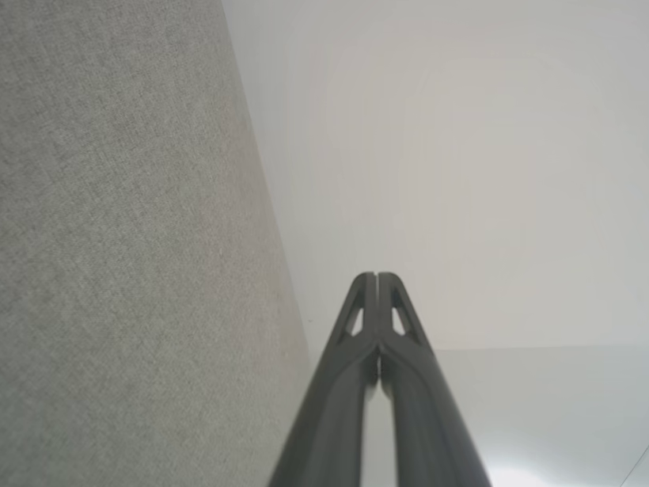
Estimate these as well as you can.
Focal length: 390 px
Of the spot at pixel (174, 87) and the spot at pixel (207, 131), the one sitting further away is the spot at pixel (207, 131).
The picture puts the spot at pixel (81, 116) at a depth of 0.182 m.
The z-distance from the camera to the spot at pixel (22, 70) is 0.156 m.
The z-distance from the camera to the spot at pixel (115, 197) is 0.202 m.
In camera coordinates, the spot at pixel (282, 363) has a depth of 0.442 m.
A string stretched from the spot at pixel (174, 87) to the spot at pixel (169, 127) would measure 0.029 m.
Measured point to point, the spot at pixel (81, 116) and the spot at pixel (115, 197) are 0.040 m apart.
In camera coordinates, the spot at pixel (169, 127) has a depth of 0.248 m.
